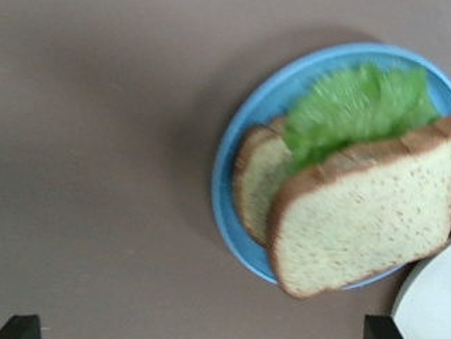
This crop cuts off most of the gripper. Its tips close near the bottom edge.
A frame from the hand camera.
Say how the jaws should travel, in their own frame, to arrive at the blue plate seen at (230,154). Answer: right by 0.4 centimetres, then up by 1.9 centimetres, then forward by 21.2 centimetres
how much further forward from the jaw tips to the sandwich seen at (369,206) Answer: approx. 18.0 centimetres
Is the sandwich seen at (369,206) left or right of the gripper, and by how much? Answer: right by 9.3 centimetres
